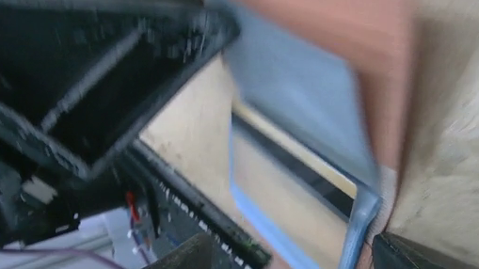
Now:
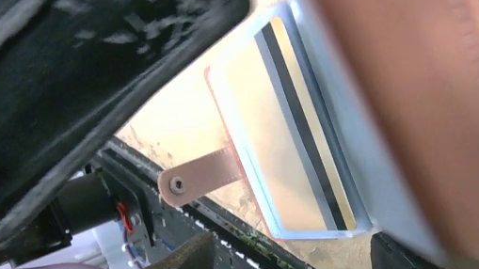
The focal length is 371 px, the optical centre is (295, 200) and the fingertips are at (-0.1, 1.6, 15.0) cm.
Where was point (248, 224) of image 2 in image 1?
[249, 234]
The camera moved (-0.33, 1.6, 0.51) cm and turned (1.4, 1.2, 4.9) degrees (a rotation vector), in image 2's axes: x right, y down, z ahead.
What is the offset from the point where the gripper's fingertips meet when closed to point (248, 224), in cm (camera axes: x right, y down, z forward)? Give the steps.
Match in image 1: (249, 234)
Lens distortion: small
Without the rotation = (249, 234) rotated by (-1.4, -1.2, -4.9) degrees = (244, 247)
Disparity in y = 247 - 224 = 23 px
Pixels from centre = 247 - 200 = 47 px
Depth = (focal length * move down - pixels from centre * move ahead) / disparity = (371 * 1.6 - 47 * 0.51) / 23 = (593.6 - 23.97) / 23 = 569.63 / 23 = 24.8 cm
Right of the camera = (x - centre x) * depth / focal length = (248 - 295) * 24.8 / 371 = -3.1 cm
Down from the camera = (y - centre y) * depth / focal length = (224 - 200) * 24.8 / 371 = 1.6 cm
Offset = (right, down, depth) - fingertips = (-3.1, 1.6, 24.8) - (-0.1, 1.6, 15.0) = (-3.0, 0.0, 9.8) cm
Between the fingers? no
